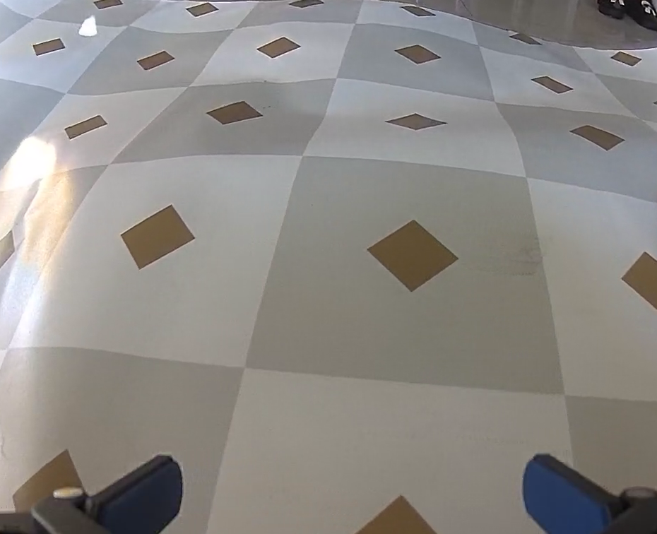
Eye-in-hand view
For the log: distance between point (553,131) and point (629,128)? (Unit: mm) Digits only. 97
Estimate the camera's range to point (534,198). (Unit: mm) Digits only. 361
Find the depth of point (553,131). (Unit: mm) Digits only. 437
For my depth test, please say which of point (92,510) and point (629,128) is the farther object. point (629,128)
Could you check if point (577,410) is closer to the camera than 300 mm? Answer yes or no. Yes.
